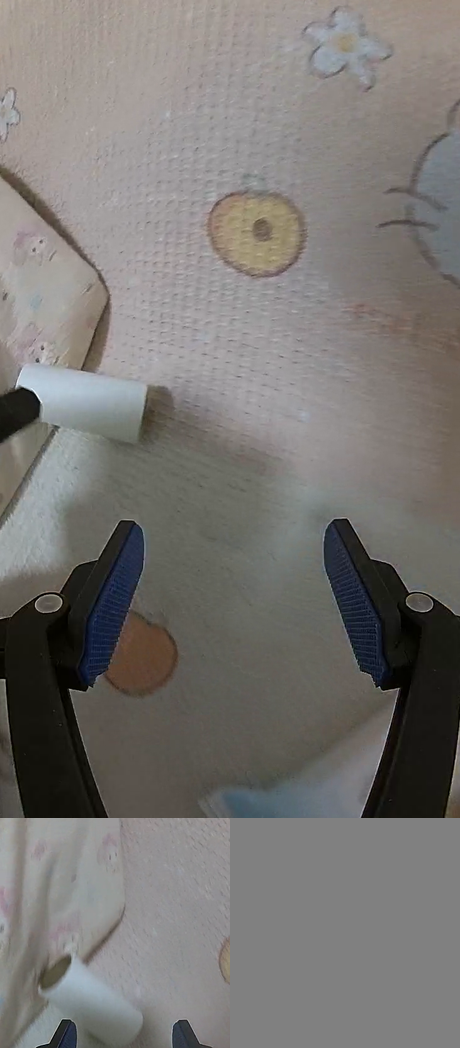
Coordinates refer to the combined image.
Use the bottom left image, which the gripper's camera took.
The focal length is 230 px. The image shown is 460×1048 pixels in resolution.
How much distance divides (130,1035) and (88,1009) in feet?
0.179

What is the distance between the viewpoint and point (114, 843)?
210 mm

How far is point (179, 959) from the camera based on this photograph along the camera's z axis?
25.3cm

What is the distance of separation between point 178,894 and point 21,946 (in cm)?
16.6

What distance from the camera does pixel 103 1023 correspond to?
20.0 centimetres

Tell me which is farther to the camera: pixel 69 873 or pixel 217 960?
pixel 217 960

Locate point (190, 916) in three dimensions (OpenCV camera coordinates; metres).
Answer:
(0.081, -0.019, 0.243)

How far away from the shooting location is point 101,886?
0.211 meters

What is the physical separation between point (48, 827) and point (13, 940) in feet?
0.267

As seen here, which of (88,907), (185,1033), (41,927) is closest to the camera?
(185,1033)

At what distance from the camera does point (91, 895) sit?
20.5 cm

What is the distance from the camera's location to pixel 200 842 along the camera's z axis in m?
0.223

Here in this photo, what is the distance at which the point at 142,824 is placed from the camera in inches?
9.20

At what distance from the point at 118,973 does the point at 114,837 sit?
0.479 ft

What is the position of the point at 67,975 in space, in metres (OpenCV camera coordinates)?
(-0.038, 0.033, 0.181)

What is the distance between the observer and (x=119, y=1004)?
8.23 inches

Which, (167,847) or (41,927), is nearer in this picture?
(41,927)
